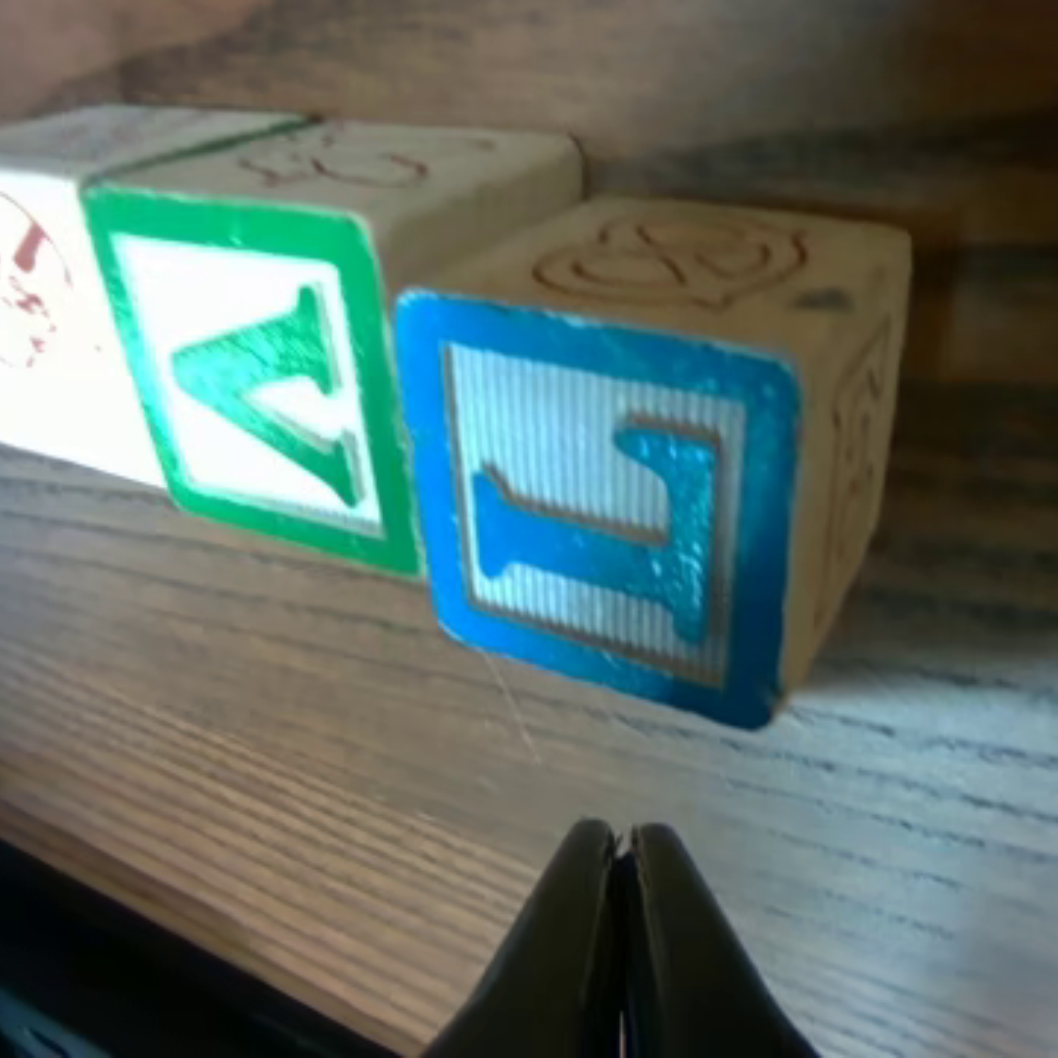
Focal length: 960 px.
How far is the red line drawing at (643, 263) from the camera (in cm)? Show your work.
Real size ≈ 1.9 cm
Edges: (539, 263), (806, 263)
Size in the image = 806 − 539 = 267 px
Distance = focal length × real size / size in the image = 960 × 1.9 / 267 = 6.8 cm
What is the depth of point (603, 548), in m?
0.07
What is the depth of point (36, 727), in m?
0.21
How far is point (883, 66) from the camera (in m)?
0.07
